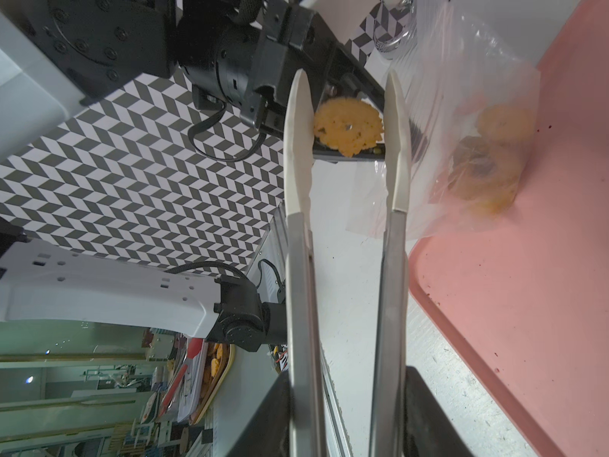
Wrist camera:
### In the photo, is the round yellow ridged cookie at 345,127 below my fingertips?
no

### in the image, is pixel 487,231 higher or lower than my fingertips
higher

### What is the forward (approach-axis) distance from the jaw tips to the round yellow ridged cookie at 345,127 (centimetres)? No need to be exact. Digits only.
11

